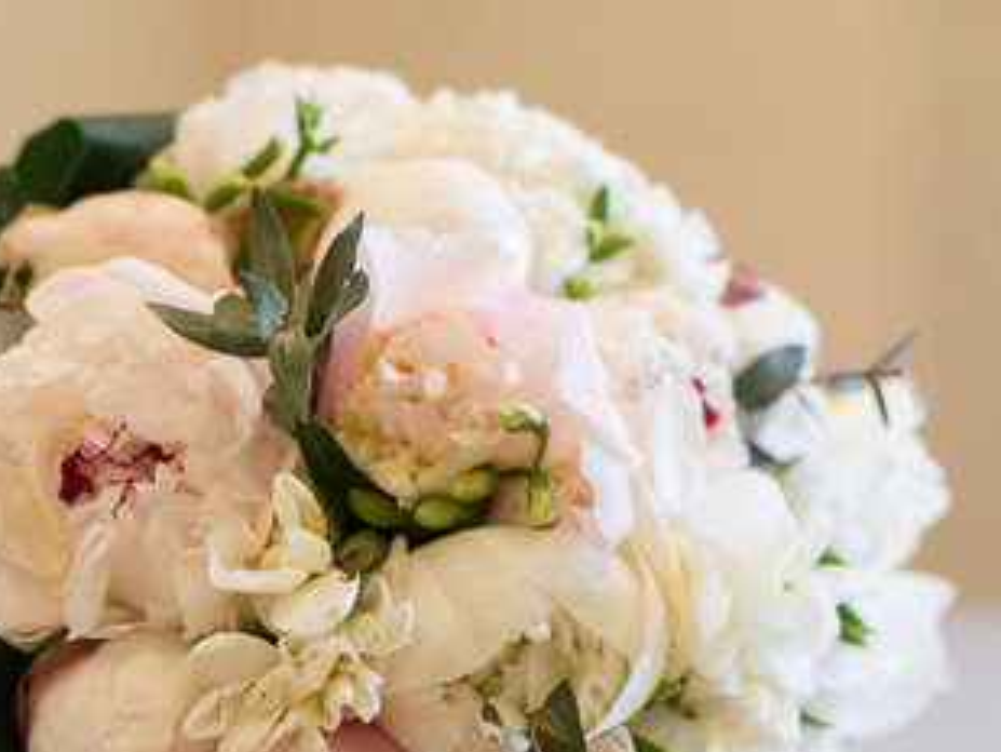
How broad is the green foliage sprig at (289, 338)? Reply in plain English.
About 0.04 metres.

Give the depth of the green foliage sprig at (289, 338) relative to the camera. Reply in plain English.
About 0.60 metres from the camera.

